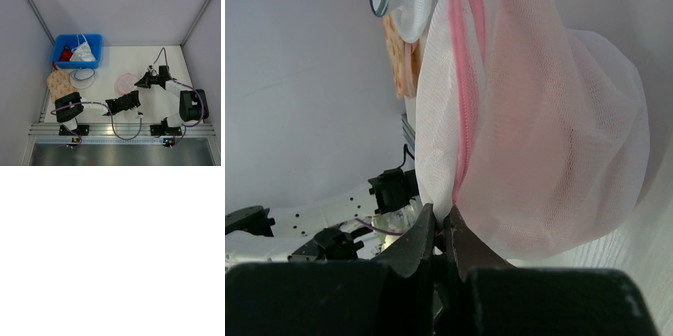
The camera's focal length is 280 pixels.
**Please say if the bra at (561, 134) is on the left or right of the tool. Tell me briefly.**
Aligning the TCP with the bra at (561, 134) requires a shift to the right.

